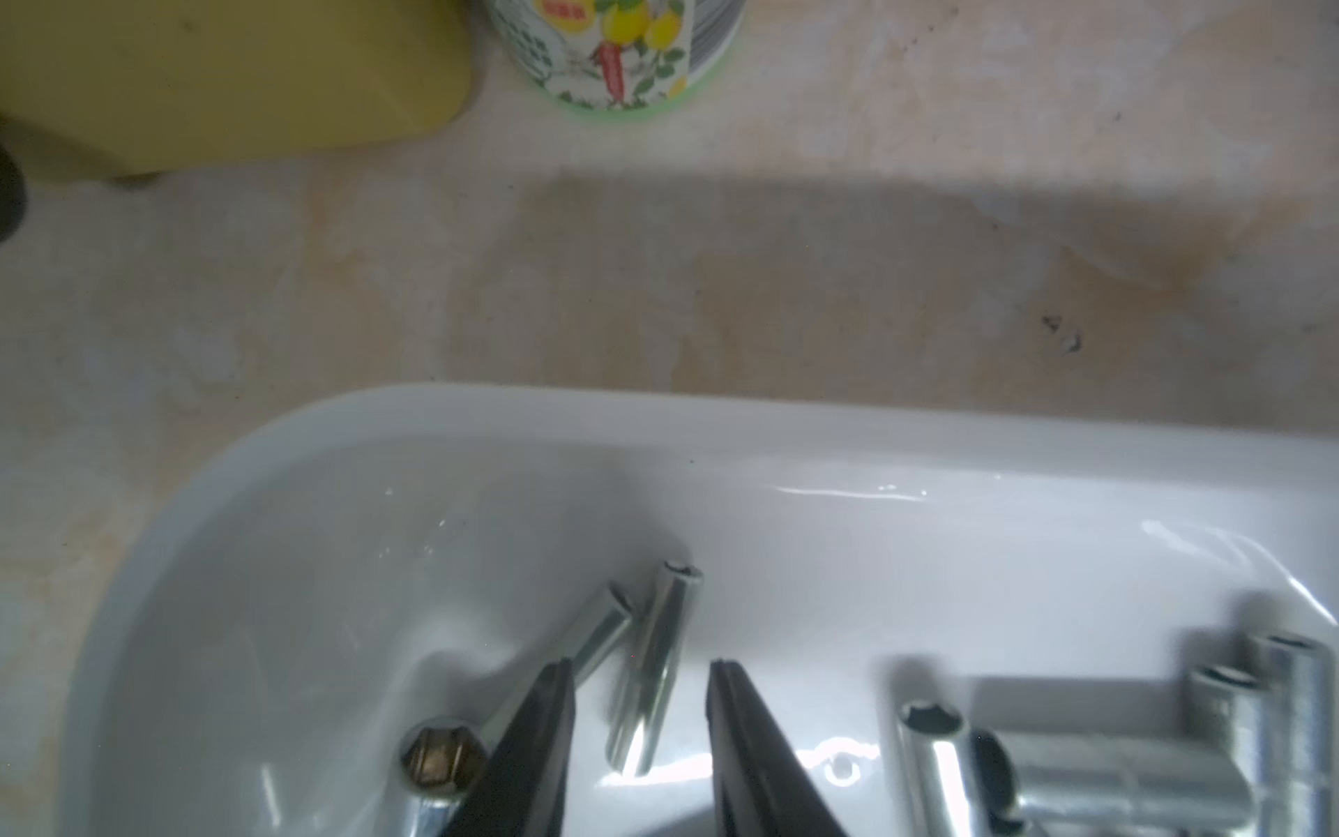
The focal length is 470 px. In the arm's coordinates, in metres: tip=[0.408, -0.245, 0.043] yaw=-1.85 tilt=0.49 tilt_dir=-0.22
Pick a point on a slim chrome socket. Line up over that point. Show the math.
Slim chrome socket: pixel (669, 616)
Spot straight below the gripper: (653, 647)
Offset right in the picture ≈ 0.004 m
Offset up in the picture ≈ 0.007 m
Picture right, in the arm's axes = (cos(yaw), sin(yaw)) = (cos(-1.85), sin(-1.85)) = (-0.276, -0.961)
Picture up, in the arm's axes = (-sin(yaw), cos(yaw)) = (0.961, -0.276)
Move = offset right × picture right + offset up × picture up = 0.004 × (-0.276, -0.961) + 0.007 × (0.961, -0.276) = (0.006, -0.006) m
New position = tip + move = (0.408, -0.245) + (0.006, -0.006) = (0.414, -0.251) m
Distance to move = √(0.006² + (-0.006)²) = 0.008 m
Lined up before the move (within 0.02 m)? 0.008 < 0.02, so yes
